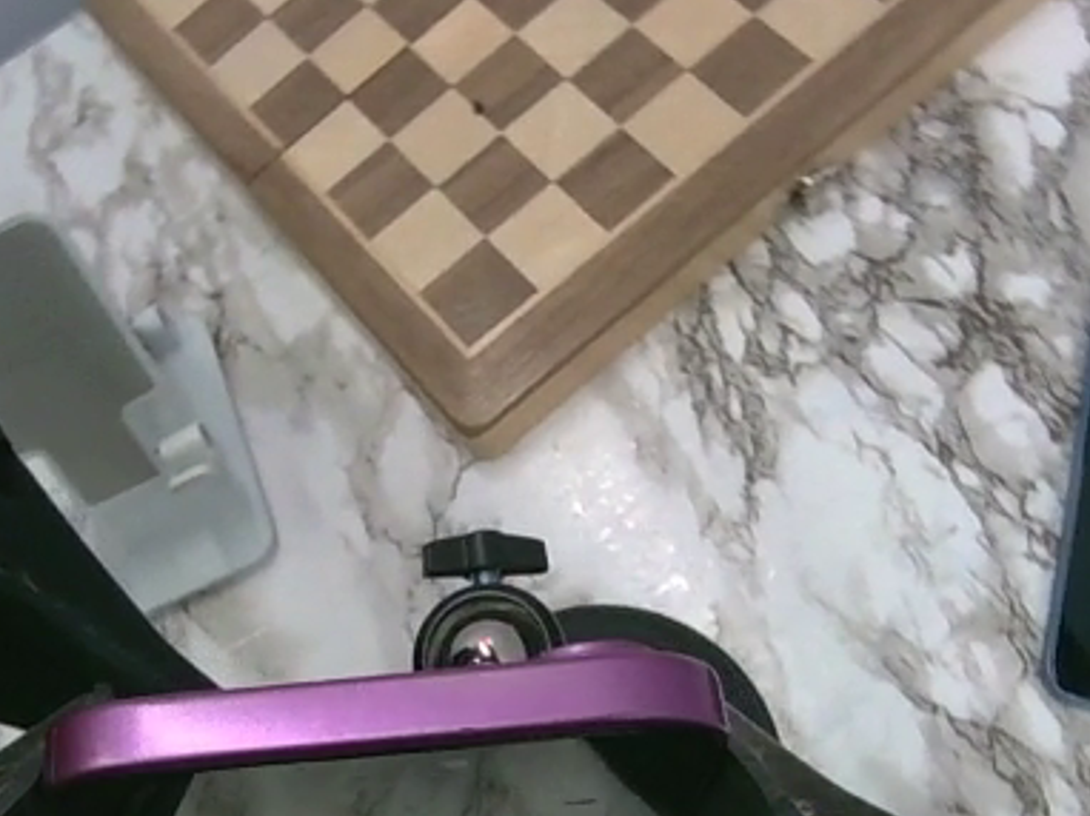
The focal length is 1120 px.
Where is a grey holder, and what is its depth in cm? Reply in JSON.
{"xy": [118, 426], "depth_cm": 36.4}
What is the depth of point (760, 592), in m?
0.361
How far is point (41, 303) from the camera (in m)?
0.337
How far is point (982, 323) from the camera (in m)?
0.366
